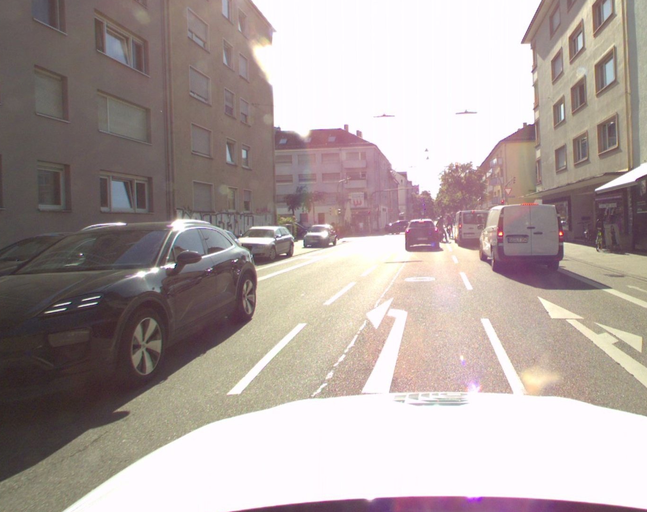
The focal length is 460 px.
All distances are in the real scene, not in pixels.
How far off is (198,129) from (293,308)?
18.0m

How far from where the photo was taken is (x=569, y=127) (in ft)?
73.8

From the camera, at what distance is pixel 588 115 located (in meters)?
19.5

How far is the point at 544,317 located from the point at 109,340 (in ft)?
17.9

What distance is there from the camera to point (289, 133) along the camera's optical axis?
237 ft

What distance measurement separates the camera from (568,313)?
6.57 m

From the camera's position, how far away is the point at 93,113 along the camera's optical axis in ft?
56.8

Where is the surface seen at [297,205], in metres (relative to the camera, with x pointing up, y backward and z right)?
(6.32, -58.66, -2.78)

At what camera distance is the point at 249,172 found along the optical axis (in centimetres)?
3008

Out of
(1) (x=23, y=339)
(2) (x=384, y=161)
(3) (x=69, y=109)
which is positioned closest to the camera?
(1) (x=23, y=339)

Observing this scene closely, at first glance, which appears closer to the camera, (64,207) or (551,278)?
(551,278)

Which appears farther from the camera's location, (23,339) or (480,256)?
(480,256)

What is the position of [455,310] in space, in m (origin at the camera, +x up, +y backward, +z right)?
(-0.88, -7.22, 2.17)

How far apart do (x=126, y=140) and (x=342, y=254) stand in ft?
31.9

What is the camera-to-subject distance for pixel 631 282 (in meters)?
9.16

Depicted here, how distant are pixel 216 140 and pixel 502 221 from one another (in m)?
18.4

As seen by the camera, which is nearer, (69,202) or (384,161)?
(69,202)

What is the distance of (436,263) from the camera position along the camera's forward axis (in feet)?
49.7

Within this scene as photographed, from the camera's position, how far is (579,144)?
21.7 meters

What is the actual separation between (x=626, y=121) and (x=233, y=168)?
2078 centimetres

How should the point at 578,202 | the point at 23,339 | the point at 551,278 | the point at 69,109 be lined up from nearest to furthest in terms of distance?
the point at 23,339 < the point at 551,278 < the point at 69,109 < the point at 578,202

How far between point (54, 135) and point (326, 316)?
40.7ft

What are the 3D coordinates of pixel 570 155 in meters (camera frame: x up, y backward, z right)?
(5.44, -22.65, 13.60)
